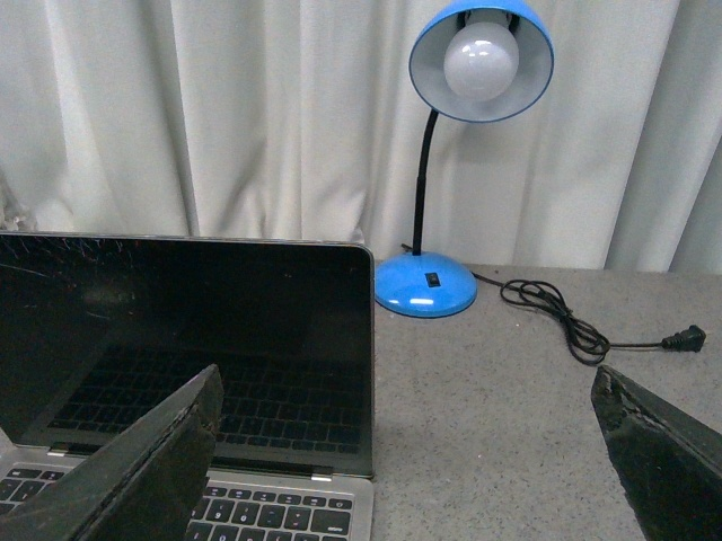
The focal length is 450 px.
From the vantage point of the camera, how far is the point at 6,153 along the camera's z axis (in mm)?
681

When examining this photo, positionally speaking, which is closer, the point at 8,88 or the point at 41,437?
the point at 41,437

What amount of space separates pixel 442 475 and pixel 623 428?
30.3cm

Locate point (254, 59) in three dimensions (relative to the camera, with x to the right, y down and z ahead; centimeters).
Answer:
(-13.8, -28.0, 57.4)

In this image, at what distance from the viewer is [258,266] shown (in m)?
0.25

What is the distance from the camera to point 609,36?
0.51m

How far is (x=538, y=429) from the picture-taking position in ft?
1.30

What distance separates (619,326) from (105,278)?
530 mm

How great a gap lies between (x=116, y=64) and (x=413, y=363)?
506 mm

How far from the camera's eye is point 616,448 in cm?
8.9

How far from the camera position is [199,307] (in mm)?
269

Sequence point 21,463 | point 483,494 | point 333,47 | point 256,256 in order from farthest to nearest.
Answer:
point 333,47 > point 21,463 > point 483,494 > point 256,256

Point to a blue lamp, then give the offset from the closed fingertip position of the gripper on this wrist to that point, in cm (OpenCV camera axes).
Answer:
(426, 286), offset (7.2, -0.9, 45.3)

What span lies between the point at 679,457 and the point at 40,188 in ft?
2.91

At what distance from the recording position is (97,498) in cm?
6.2

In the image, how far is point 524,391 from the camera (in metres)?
0.44

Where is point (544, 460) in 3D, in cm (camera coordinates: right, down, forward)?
(15.2, 15.3, 37.0)

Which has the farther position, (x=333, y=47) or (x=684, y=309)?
(x=684, y=309)
